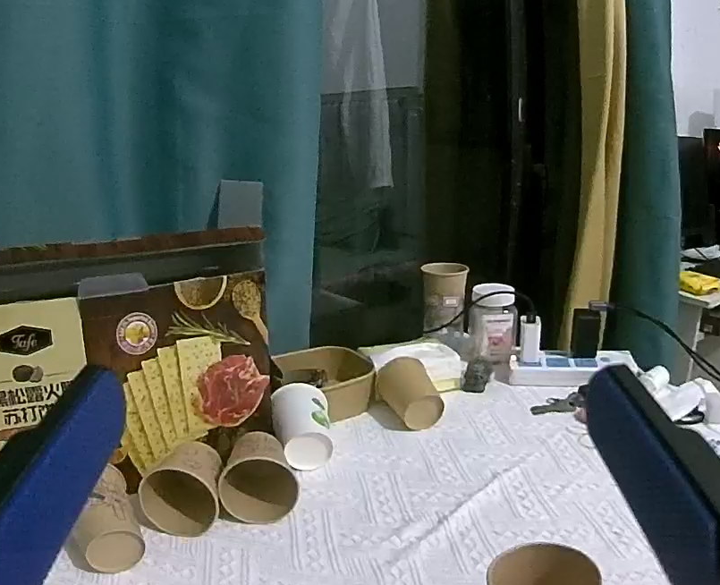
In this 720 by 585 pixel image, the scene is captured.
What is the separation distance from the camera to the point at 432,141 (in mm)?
1456

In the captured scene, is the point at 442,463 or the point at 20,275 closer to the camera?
the point at 20,275

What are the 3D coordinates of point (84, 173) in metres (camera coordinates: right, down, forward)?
(-0.302, -0.122, 0.537)

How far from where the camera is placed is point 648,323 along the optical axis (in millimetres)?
1181

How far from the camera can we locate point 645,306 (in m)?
1.182

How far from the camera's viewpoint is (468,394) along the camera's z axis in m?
0.763

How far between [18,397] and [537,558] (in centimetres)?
44.6

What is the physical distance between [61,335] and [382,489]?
0.351 meters

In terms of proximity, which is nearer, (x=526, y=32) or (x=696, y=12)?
(x=526, y=32)

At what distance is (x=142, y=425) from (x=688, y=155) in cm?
184.7

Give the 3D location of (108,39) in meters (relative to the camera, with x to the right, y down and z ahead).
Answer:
(-0.282, -0.272, 0.517)

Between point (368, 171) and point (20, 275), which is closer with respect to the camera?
point (20, 275)

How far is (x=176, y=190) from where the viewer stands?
2.048ft

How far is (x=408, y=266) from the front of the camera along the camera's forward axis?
154.8cm

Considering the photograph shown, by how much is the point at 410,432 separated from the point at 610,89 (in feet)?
2.873

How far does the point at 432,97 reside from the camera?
1429 millimetres

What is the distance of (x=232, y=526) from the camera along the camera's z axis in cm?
48.6

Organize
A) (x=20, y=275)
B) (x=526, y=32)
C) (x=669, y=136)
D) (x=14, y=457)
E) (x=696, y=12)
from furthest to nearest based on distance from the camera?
(x=696, y=12), (x=526, y=32), (x=669, y=136), (x=20, y=275), (x=14, y=457)

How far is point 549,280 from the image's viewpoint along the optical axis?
4.310 ft

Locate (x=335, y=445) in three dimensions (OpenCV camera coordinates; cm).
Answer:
(-2.8, 18.3, 64.1)

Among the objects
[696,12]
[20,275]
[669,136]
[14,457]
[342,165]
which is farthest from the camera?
[696,12]

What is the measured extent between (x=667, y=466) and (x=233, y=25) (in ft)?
2.038

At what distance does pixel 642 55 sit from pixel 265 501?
3.902 feet
